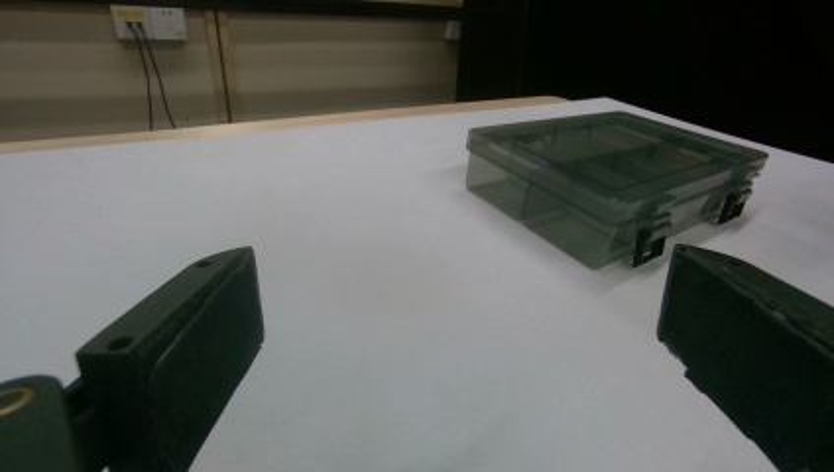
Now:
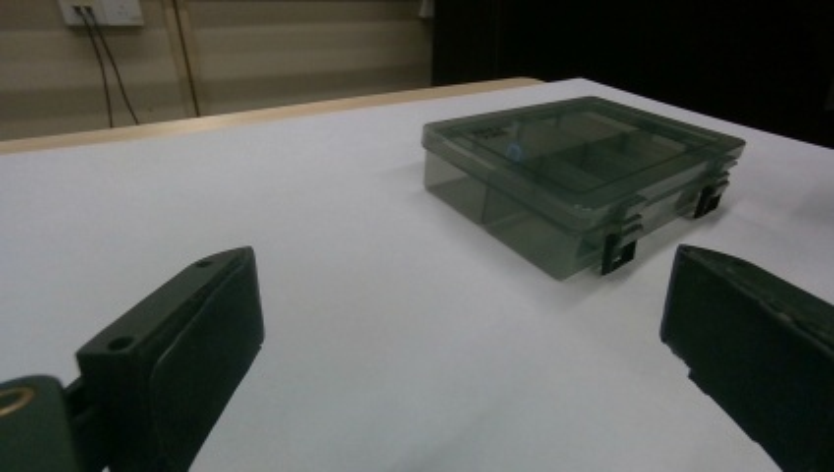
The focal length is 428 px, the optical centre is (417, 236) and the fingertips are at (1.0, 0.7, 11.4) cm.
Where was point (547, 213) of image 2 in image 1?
[585, 206]
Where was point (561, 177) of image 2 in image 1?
[597, 177]
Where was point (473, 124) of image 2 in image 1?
[514, 131]
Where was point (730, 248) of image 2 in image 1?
[744, 252]
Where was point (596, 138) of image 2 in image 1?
[626, 147]
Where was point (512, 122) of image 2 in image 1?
[548, 131]
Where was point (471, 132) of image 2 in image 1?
[512, 137]
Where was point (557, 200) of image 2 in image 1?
[594, 194]
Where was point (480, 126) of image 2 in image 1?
[521, 133]
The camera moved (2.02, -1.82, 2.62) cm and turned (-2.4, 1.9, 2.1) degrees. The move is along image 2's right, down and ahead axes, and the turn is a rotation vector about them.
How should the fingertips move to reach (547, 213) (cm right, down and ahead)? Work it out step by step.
In image 1: (585, 206)
Lens distortion: small
Corrected for the turn = (585, 206) rotated by (2.4, -1.9, -2.1) degrees = (568, 183)
Shift in y = 183 - 213 = -30 px
Pixels from centre = 183 - 236 = -53 px
Depth = (focal length · move down - pixels from centre · move ahead) / shift = (428 · (-1.82) - (-53) · 2.62) / (-30) = (-778.96 - (-138.86)) / (-30) = -640.1 / (-30) = 21.3 cm
Right of the camera = (x - centre x) · depth / focal length = (547 - 417) · 21.3 / 428 = 6.5 cm
Down from the camera = (y - centre y) · depth / focal length = (213 - 236) · 21.3 / 428 = -1.1 cm
From the fingertips = (right, down, depth) - fingertips = (6.5, -1.1, 21.3) - (1.0, 0.7, 11.4) = (5.5, -1.8, 9.9) cm
If I closed now, would that point be between the fingertips? no
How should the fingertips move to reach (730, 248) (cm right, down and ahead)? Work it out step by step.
In image 1: (744, 252)
Lens distortion: small
Corrected for the turn = (744, 252) rotated by (2.4, -1.9, -2.1) degrees = (722, 222)
Shift in y = 222 - 248 = -26 px
Pixels from centre = 222 - 236 = -14 px
Depth = (focal length · move down - pixels from centre · move ahead) / shift = (428 · (-1.82) - (-14) · 2.62) / (-26) = (-778.96 - (-36.68)) / (-26) = -742.28 / (-26) = 28.5 cm
Right of the camera ≈ 21.1 cm
Down from the camera ≈ 0.8 cm
From the fingertips = (right, down, depth) - fingertips = (21.1, 0.8, 28.5) - (1.0, 0.7, 11.4) = (20.1, 0.1, 17.1) cm
If I closed now, would that point be between the fingertips? no
